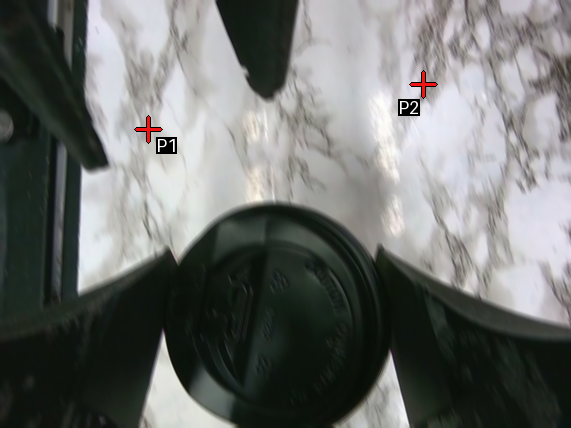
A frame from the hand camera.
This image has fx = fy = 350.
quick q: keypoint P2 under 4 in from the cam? no
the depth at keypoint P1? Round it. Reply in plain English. The camera is separated from keypoint P1 by 12 in.
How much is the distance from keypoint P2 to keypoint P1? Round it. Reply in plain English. From keypoint P2 to keypoint P1 it is 9 in.
